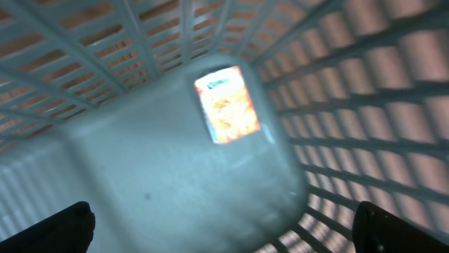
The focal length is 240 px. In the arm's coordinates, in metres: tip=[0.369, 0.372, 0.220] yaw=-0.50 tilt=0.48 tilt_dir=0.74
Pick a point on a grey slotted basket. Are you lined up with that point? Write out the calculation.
Grey slotted basket: pixel (350, 132)
Where the gripper would land: (184, 159)
Offset right in the image ≈ 0.125 m
Offset up in the image ≈ 0.033 m
Image right, in the arm's axes = (cos(yaw), sin(yaw)) = (cos(-0.50), sin(-0.50)) = (0.878, -0.479)
Image up, in the arm's axes = (-sin(yaw), cos(yaw)) = (0.479, 0.878)
Move = offset right × image right + offset up × image up = 0.125 × (0.878, -0.479) + 0.033 × (0.479, 0.878) = (0.126, -0.031) m
Goal = tip + move = (0.369, 0.372) + (0.126, -0.031) = (0.495, 0.341) m
Length of the move = √(0.126² + (-0.031)²) = 0.130 m
Lined up (within 0.02 m)? 0.130 ≥ 0.02, so no
